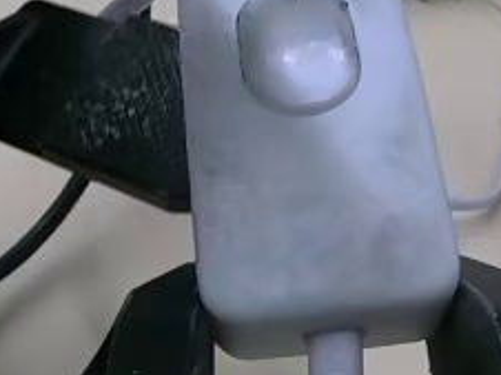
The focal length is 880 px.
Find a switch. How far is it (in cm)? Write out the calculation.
Pixel: (304, 109)
Edges: (188, 127), (426, 102)
Apparent span = sqrt((426 - 188)^2 + (127 - 102)^2) = 239 px
Physical span ≈ 2.6 cm
Depth = focal length * physical span / apparent span = 880 * 2.6 / 239 = 9.6 cm
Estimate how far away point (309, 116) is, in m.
0.093
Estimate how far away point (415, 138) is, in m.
0.092
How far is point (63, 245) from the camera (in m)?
0.255
